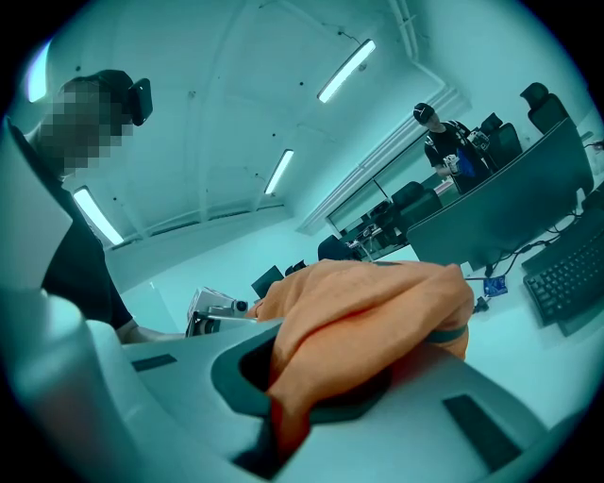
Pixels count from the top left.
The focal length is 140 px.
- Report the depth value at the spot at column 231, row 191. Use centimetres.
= 309
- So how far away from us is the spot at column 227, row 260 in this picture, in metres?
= 2.97
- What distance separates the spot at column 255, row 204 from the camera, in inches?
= 149
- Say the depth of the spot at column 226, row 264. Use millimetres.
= 2919
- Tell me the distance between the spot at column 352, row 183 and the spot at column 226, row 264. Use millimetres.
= 3392
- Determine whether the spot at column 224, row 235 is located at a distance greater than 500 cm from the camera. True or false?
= False.
